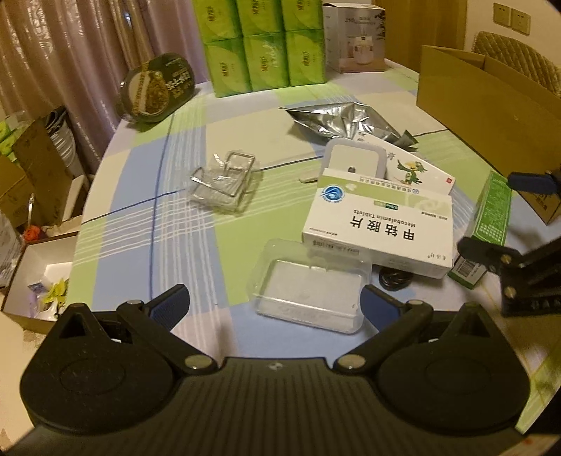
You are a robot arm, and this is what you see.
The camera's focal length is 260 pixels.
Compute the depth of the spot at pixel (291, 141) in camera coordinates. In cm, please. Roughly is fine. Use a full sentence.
The camera is separated from the spot at pixel (291, 141) by 36 cm.
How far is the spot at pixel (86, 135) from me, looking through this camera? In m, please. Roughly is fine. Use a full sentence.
The depth of the spot at pixel (86, 135) is 1.16 m.
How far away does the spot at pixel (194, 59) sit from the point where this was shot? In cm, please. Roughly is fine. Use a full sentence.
The range from the camera to the spot at pixel (194, 59) is 117 cm.
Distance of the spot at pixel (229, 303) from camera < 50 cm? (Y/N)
Y
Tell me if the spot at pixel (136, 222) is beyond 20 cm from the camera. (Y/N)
Y
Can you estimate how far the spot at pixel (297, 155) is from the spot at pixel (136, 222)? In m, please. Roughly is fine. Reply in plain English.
Straight-line distance, the spot at pixel (136, 222) to the spot at pixel (297, 155): 0.22 m.
